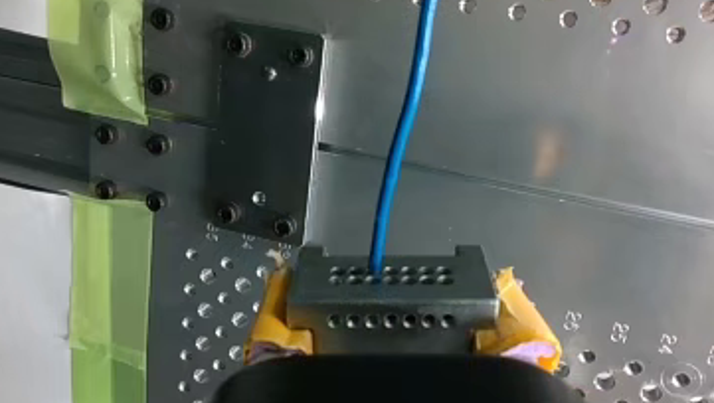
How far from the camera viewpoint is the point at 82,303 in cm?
34.5

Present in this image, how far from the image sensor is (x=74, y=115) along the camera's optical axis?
32.7 cm

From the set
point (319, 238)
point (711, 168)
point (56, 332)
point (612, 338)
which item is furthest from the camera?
point (56, 332)

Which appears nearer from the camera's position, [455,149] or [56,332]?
[455,149]

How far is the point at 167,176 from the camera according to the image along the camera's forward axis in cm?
30.7

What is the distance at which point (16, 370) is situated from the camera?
0.375 metres

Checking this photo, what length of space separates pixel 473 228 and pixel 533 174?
3.5 centimetres

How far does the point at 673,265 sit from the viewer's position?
243mm

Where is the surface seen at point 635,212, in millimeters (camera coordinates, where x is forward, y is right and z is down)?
(242, 115, 4)

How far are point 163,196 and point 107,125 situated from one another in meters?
0.045

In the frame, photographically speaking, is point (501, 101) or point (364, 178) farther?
point (364, 178)

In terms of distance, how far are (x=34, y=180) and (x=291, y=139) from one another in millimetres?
169

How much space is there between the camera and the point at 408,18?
9.89 inches

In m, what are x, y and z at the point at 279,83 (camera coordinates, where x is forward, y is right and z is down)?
(0.272, -0.035, -0.053)

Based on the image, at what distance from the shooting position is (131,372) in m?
0.347

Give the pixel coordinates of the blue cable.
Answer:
[396, 153]

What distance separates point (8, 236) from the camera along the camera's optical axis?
1.145 feet

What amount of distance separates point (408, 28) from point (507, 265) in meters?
0.112
